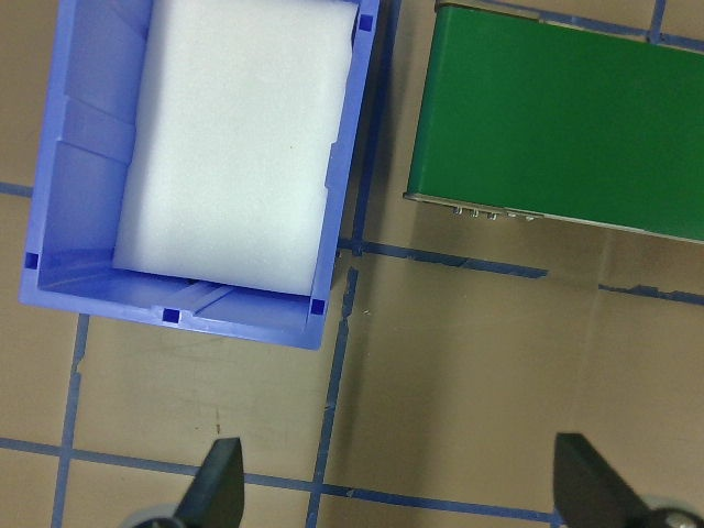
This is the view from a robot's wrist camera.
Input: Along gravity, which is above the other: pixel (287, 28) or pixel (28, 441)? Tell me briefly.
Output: Pixel (287, 28) is higher.
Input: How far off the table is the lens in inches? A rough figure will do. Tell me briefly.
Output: The camera is at 19 in.
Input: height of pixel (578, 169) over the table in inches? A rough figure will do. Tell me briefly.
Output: Its height is 3 in.
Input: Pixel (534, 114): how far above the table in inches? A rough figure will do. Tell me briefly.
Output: Its height is 3 in.
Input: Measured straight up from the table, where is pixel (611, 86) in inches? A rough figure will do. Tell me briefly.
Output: Its height is 3 in.
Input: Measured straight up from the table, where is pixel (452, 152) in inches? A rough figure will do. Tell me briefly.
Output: It's 3 in up.
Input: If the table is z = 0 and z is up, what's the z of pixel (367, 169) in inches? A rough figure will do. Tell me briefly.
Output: Its height is 0 in.
